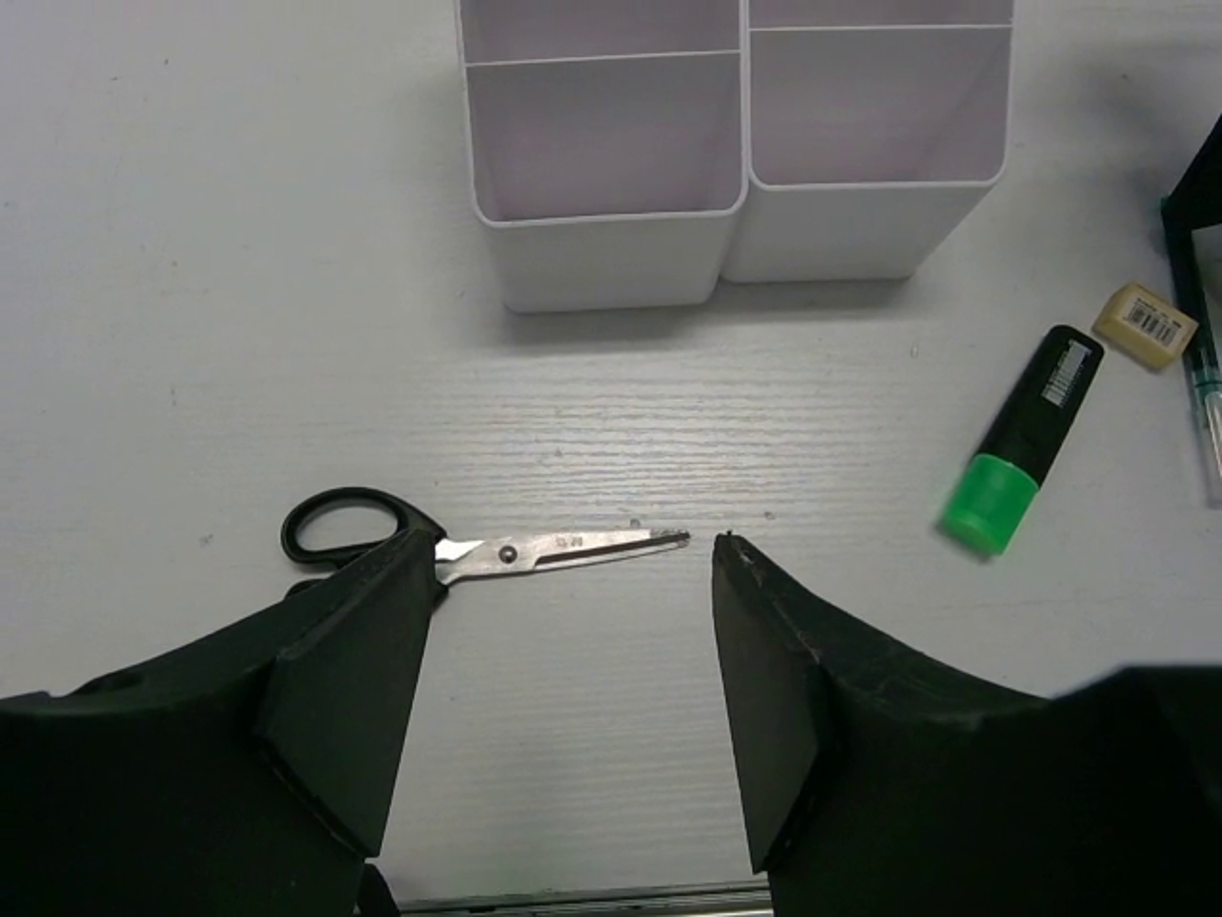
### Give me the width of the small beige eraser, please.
approximately 3.5 cm

